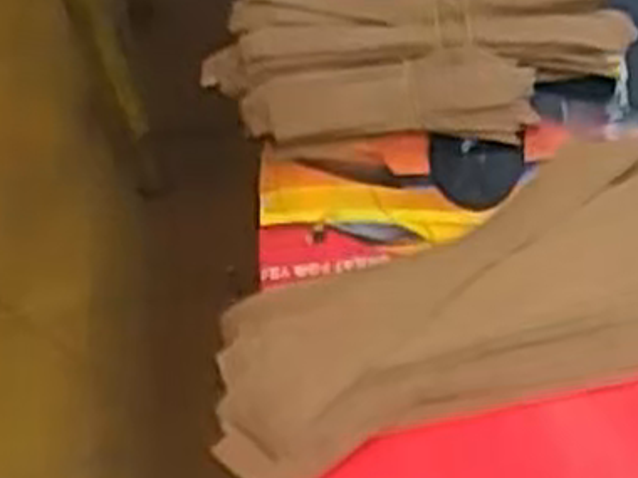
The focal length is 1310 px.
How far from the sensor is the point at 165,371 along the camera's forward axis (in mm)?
1507

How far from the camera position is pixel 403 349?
0.565m

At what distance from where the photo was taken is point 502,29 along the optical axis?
25.82 inches

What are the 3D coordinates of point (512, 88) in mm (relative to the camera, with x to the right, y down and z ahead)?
(96, -74, 646)

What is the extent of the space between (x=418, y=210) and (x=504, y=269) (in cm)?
6.9

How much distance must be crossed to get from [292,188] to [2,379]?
38.99 inches

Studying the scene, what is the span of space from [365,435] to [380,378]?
2.6 centimetres

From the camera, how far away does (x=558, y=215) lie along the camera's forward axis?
0.589 metres

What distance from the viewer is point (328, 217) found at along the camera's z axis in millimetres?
642

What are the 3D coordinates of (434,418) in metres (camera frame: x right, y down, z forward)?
(0.050, 0.078, 0.567)

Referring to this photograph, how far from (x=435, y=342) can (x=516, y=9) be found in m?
0.192

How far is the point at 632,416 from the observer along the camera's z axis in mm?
568

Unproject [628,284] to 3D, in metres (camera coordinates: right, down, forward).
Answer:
(0.137, 0.020, 0.571)

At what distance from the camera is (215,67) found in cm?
69.8

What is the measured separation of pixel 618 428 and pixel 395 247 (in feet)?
0.449

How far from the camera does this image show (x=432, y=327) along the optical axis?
0.566 m

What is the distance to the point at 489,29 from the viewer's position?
2.155 feet
